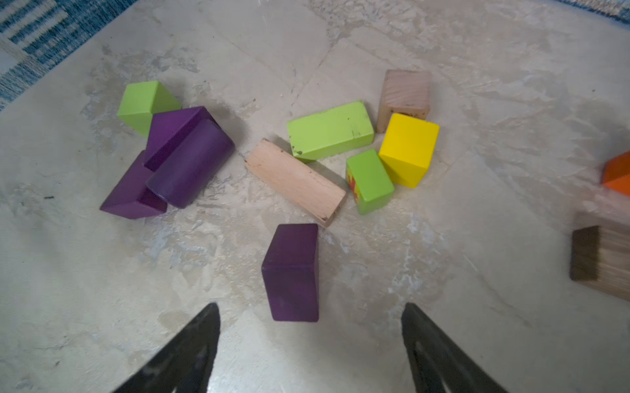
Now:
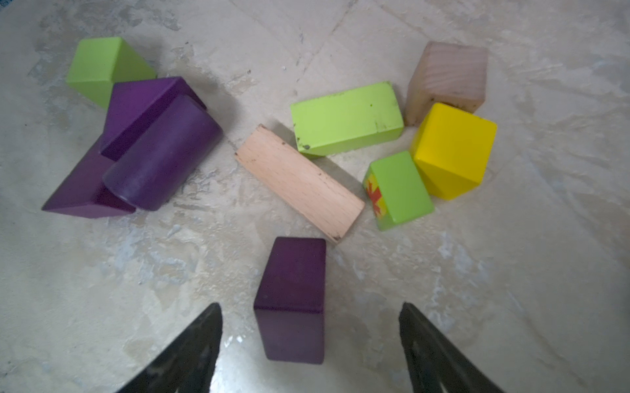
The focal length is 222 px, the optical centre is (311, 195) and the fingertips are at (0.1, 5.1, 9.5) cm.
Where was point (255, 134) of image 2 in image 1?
[259, 145]
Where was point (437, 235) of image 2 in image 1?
[406, 216]
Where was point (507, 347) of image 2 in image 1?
[466, 299]
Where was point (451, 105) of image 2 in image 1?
[405, 114]
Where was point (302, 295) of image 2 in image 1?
[298, 259]
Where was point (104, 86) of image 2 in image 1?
[146, 116]
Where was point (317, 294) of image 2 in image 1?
[310, 258]
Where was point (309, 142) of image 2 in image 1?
[301, 149]
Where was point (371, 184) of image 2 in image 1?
[349, 176]
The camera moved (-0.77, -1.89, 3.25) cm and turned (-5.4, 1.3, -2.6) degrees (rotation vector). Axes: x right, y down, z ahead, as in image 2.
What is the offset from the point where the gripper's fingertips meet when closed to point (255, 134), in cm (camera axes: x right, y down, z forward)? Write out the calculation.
In image 1: (259, 145)
Lens distortion: small
With the camera's turn undone = (259, 145) rotated by (5.4, -1.3, 2.6) degrees = (255, 120)
Parallax in y = 120 - 134 = -14 px
Pixels from centre = 120 - 195 = -75 px
Depth = (focal length · move down - pixels from centre · move ahead) / parallax = (222 · (-1.89) - (-75) · 3.25) / (-14) = (-419.58 - (-243.75)) / (-14) = -175.83 / (-14) = 12.6 cm
Right of the camera ≈ -3.2 cm
Down from the camera ≈ -3.2 cm
Offset = (right, down, depth) - fingertips = (-3.2, -3.2, 12.6) - (0.1, 5.1, 9.5) = (-3.3, -8.3, 3.1) cm
Between the fingers? no
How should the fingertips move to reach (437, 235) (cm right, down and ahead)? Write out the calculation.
In image 1: (406, 216)
Lens distortion: small
With the camera's turn undone = (406, 216) rotated by (5.4, -1.3, 2.6) degrees = (399, 199)
Parallax in x = 399 - 437 = -38 px
Pixels from centre = 399 - 311 = 88 px
Depth = (focal length · move right - pixels from centre · move ahead) / parallax = (222 · (-0.77) - 88 · 3.25) / (-38) = (-170.94 - 286) / (-38) = -456.94 / (-38) = 12.0 cm
Right of the camera = (x - centre x) · depth / focal length = (437 - 311) · 12.0 / 222 = 6.8 cm
Down from the camera = (y - centre y) · depth / focal length = (235 - 195) · 12.0 / 222 = 2.2 cm
Offset = (right, down, depth) - fingertips = (6.8, 2.2, 12.0) - (0.1, 5.1, 9.5) = (6.7, -2.9, 2.5) cm
Between the fingers? no
